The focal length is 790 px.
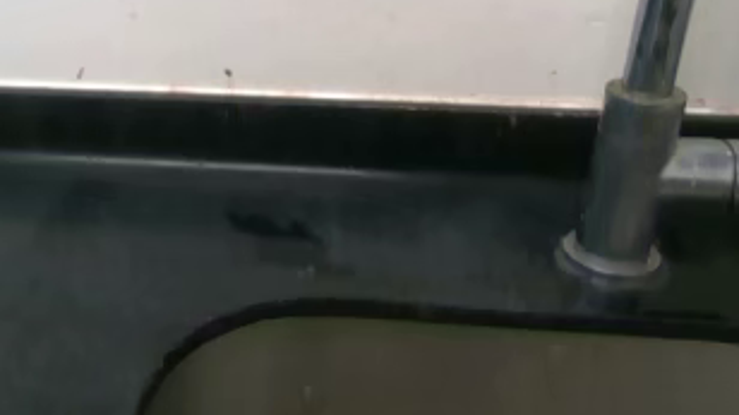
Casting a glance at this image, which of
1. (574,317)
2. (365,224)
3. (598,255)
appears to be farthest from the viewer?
(365,224)

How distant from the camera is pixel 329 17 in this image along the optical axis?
48.0 centimetres

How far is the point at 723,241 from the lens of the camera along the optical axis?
0.47 meters

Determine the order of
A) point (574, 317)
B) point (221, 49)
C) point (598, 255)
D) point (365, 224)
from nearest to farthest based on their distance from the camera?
point (574, 317) → point (598, 255) → point (365, 224) → point (221, 49)

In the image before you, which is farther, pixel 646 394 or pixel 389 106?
pixel 389 106

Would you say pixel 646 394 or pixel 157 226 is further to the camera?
pixel 157 226

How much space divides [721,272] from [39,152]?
1.370 ft

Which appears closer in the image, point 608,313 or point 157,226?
point 608,313

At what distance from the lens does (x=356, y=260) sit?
427mm

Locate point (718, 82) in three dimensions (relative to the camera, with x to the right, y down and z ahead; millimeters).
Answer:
(211, -78, 513)

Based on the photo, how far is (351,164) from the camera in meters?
0.51

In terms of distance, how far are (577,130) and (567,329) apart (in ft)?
0.49

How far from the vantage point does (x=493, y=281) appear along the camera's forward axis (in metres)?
0.42

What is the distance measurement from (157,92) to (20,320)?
18.8 centimetres

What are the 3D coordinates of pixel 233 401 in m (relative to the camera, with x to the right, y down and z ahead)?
(-0.067, 0.095, 0.383)

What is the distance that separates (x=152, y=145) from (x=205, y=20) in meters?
0.09

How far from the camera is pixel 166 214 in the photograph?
458 millimetres

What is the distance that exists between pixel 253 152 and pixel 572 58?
0.672 ft

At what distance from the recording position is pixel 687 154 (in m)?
0.41

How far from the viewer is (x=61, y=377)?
334 millimetres

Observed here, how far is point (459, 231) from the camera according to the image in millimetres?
456

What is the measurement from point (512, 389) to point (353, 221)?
12.5 centimetres

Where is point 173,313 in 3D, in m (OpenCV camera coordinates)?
(-0.096, 0.052, 0.379)
